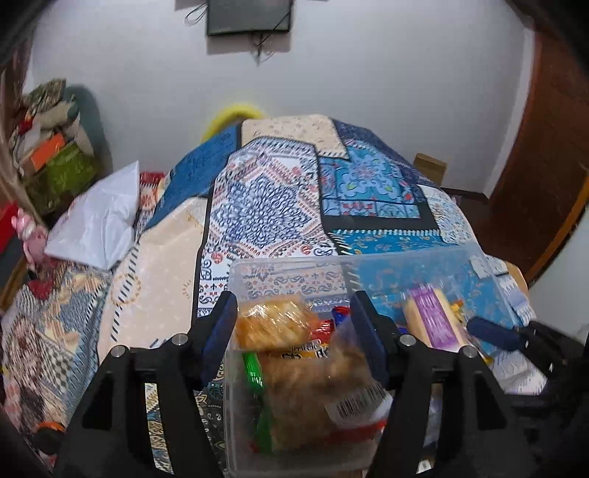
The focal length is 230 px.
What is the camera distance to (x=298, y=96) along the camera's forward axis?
1025 millimetres

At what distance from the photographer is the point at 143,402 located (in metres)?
0.052

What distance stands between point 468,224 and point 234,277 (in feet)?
1.664

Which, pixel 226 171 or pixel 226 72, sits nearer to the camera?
pixel 226 171

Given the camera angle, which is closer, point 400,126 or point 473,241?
point 473,241

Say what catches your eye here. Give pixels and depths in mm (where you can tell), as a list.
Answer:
- white pillow (96, 224)
- wooden door (544, 146)
- patchwork quilt (272, 205): 340 mm

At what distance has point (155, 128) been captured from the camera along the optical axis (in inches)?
39.87

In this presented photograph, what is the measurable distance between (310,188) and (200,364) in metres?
0.325

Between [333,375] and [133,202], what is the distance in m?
0.708

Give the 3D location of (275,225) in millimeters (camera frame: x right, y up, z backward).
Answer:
(-28, 17, -323)

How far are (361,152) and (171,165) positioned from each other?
3.974ft

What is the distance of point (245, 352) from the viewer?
139 mm

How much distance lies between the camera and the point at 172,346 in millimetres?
68

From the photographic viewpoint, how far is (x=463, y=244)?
355 mm

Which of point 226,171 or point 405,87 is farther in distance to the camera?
point 405,87

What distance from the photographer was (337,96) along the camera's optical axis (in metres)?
1.034

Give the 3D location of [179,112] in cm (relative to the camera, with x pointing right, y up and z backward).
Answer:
(-63.5, 68.6, -98.0)

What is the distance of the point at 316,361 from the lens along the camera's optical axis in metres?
0.121
